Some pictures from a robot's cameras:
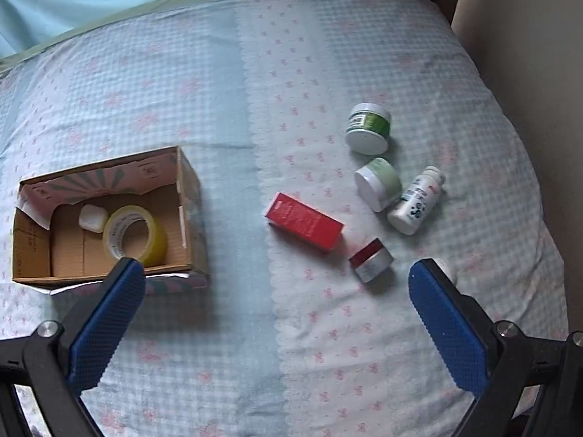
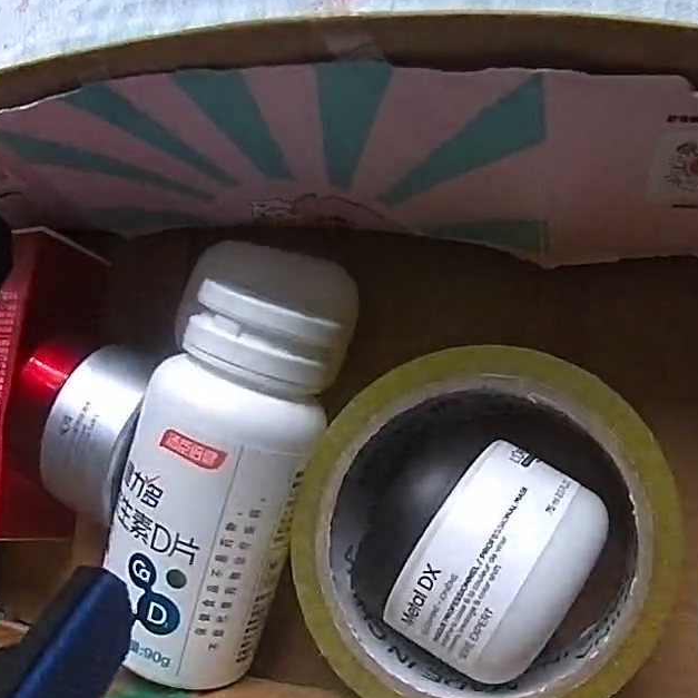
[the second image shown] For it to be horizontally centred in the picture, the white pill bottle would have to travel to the right.
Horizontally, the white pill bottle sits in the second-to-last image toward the right.
